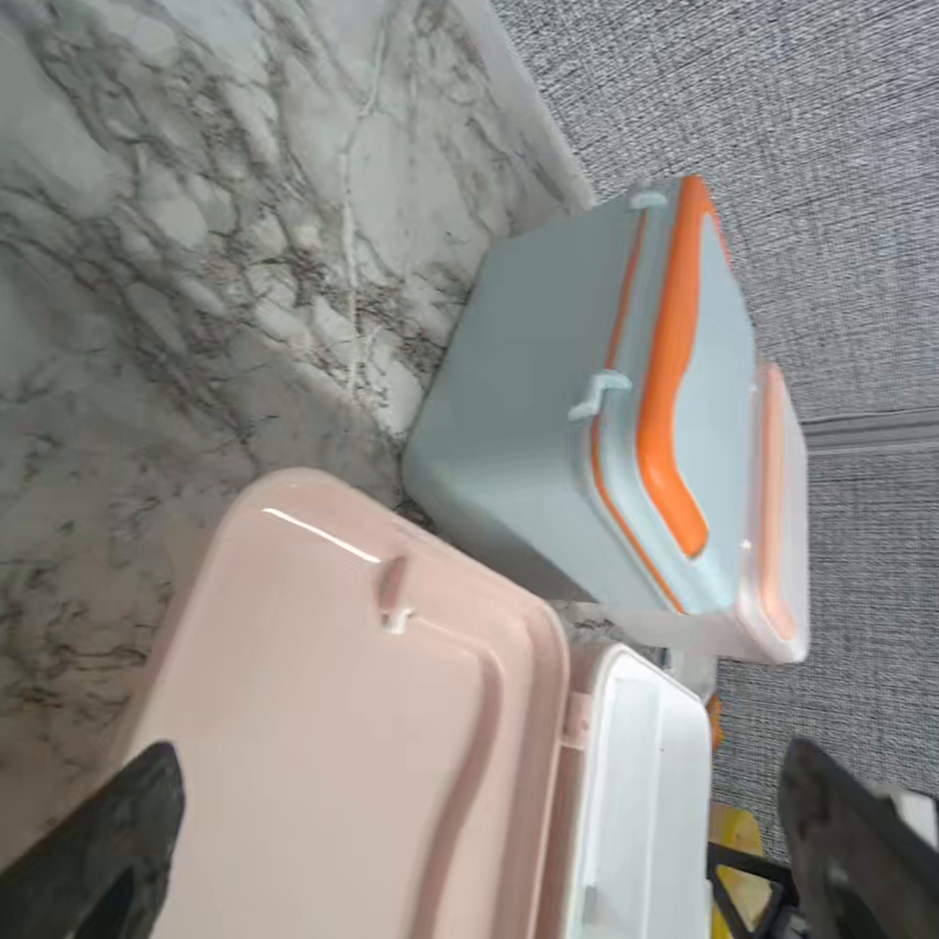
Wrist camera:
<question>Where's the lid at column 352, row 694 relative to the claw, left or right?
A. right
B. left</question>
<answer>B.</answer>
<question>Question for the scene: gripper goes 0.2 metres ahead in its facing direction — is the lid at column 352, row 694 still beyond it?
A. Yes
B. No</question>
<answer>B.</answer>
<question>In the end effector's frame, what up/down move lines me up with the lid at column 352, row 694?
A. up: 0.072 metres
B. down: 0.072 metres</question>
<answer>B.</answer>
